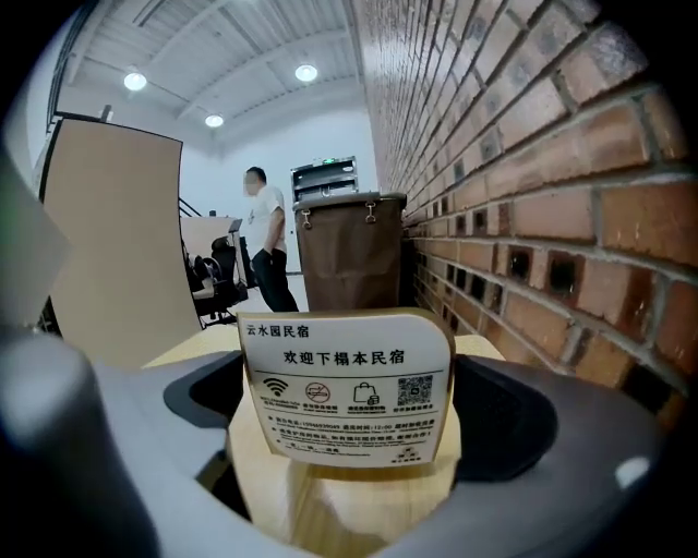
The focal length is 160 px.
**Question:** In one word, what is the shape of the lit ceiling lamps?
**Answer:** Round

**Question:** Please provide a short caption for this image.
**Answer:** A gripper holds its jaws around a guesthouse welcome sign beside a brick wall.

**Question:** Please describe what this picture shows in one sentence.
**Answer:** A gripper's two jaws are positioned around a white sign with Chinese text on a light wooden surface, with a brick wall to the right, a brown fabric bin behind the sign, and a person standing in the background.

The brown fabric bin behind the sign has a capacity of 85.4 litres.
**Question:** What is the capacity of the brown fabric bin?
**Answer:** 85.4 litres

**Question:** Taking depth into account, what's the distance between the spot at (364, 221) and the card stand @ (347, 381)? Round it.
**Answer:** 0.50 m

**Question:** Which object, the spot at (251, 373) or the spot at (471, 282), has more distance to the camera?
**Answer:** The spot at (471, 282)

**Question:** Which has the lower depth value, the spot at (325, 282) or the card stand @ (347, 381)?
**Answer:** The card stand @ (347, 381)

